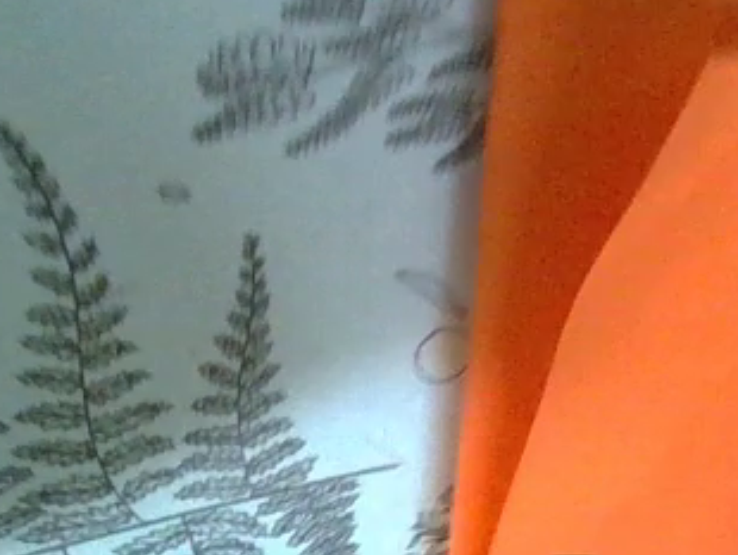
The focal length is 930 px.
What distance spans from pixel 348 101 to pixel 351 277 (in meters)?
0.021

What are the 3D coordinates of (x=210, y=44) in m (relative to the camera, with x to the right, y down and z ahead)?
(-0.017, -0.025, 0.103)

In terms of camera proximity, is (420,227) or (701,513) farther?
(701,513)

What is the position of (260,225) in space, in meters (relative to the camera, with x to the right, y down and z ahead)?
(-0.012, -0.006, 0.110)

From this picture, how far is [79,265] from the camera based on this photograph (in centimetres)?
10.4

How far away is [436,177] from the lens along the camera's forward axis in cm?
11.6

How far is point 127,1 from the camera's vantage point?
99mm

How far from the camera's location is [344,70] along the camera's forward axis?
0.108m

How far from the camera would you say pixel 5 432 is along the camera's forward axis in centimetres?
10.6

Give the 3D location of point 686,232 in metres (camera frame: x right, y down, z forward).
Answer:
(0.046, -0.007, 0.130)

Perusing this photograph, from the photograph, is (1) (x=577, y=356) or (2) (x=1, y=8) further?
(1) (x=577, y=356)

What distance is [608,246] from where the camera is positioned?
0.126m

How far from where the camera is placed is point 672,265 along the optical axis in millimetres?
130

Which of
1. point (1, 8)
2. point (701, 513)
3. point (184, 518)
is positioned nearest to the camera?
point (1, 8)

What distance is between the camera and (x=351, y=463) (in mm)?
123

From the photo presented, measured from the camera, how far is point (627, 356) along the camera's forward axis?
13.2cm

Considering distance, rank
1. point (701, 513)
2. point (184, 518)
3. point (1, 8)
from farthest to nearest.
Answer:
point (701, 513), point (184, 518), point (1, 8)

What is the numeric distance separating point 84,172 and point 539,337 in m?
0.061

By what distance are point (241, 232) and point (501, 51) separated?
38 millimetres

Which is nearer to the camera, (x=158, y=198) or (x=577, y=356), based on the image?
(x=158, y=198)

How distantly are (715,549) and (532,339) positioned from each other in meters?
0.058

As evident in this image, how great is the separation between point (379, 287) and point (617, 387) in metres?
0.041

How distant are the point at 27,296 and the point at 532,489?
7.2cm
